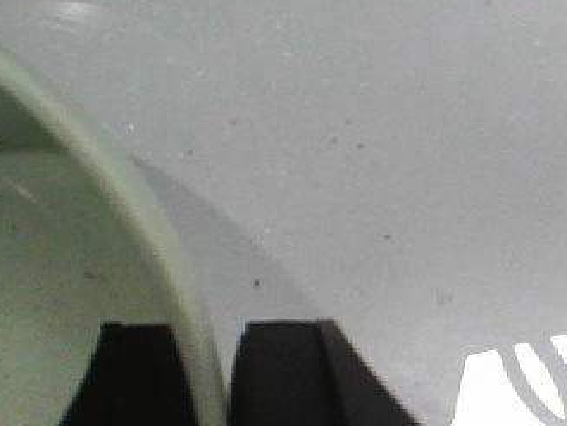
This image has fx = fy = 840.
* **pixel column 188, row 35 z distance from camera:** 146 mm
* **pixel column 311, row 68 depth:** 145 mm
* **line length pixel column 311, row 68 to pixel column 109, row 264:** 48 mm
